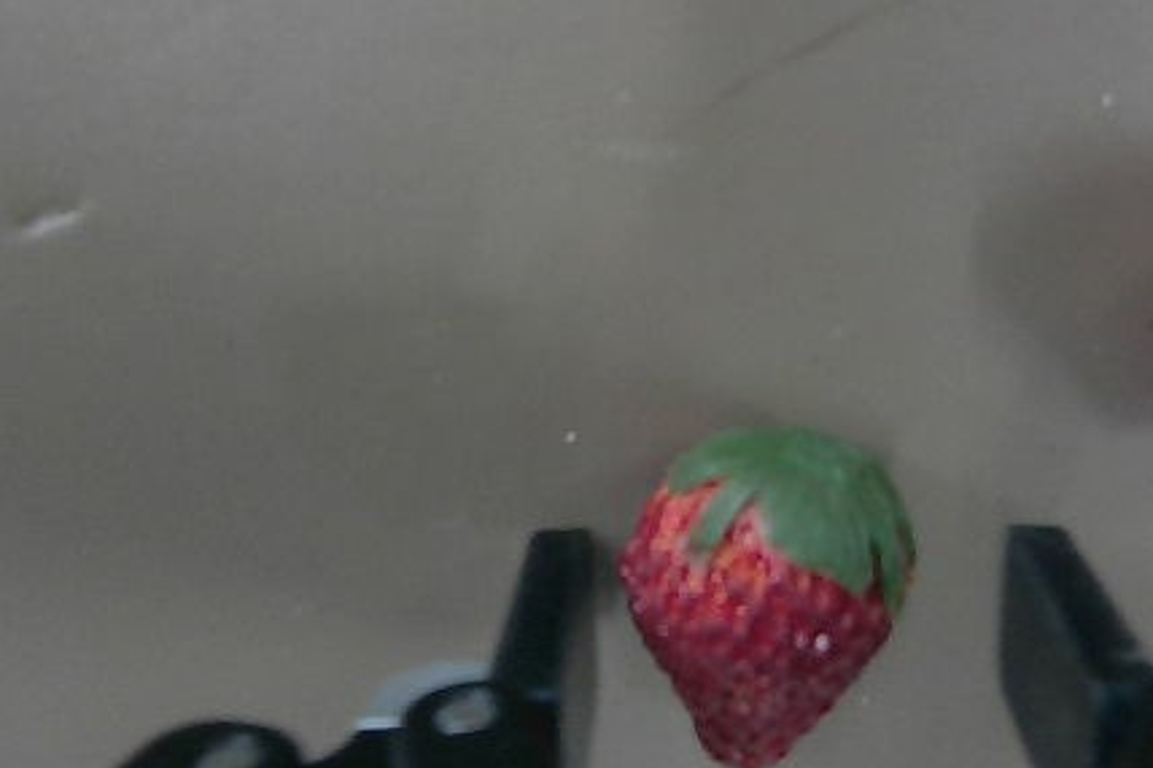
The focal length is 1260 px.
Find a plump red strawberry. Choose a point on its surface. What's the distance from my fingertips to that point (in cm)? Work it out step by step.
Where the fingertips would meet: pixel (801, 598), depth ≈ 15.9 cm
Plump red strawberry: pixel (763, 567), depth ≈ 12.8 cm
Forward = object depth − fingertip depth = 12.8 − 15.9 = -3.1 cm
Right of the fingertips ≈ -0.6 cm
Down from the fingertips ≈ -1.1 cm
Distance = √(forward² + right² + down²) = √((-3.1)² + (-0.6)² + (-1.1)²) = 3.3 cm
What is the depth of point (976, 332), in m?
0.154
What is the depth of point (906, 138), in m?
0.141
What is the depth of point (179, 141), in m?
0.126
